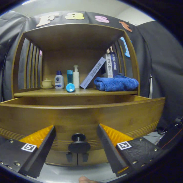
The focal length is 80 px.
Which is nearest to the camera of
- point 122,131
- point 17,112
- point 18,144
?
point 18,144

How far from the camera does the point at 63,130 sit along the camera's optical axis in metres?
0.134

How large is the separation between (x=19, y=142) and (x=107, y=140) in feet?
0.358

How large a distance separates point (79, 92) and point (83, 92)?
0.042 feet

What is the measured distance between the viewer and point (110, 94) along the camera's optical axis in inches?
12.06

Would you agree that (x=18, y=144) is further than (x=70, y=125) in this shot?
No

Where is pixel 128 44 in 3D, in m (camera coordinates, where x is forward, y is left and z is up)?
(0.326, -0.204, 0.274)

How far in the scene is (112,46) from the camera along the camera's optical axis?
0.517 meters

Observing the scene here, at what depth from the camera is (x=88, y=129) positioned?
144 mm

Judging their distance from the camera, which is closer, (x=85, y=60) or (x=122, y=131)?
(x=122, y=131)

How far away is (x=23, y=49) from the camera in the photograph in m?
0.480

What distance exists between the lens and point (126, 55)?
2.430ft

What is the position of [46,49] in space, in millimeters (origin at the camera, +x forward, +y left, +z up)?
(502, 327, 390)

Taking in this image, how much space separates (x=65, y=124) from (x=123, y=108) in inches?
4.63

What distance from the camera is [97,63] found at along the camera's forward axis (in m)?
0.477

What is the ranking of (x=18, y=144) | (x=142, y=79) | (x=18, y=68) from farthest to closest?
(x=142, y=79) → (x=18, y=68) → (x=18, y=144)

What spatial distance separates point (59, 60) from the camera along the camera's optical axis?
0.583 metres

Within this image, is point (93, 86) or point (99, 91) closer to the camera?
point (99, 91)

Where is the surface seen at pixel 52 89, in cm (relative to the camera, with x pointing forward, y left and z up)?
(46.4, 23.4, 1.5)

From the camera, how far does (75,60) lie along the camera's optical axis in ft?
1.997

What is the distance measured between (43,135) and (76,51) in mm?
687

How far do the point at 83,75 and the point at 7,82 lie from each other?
660 mm

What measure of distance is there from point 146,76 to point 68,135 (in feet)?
3.393
